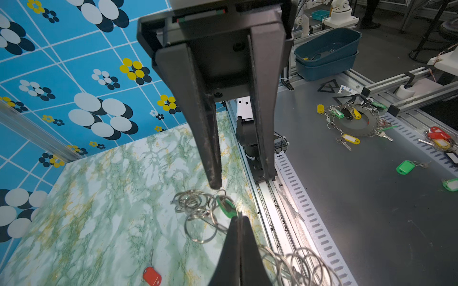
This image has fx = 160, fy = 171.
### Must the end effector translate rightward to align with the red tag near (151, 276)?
no

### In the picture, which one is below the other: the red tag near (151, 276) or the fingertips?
the red tag near (151, 276)

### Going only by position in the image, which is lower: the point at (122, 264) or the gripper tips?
the point at (122, 264)

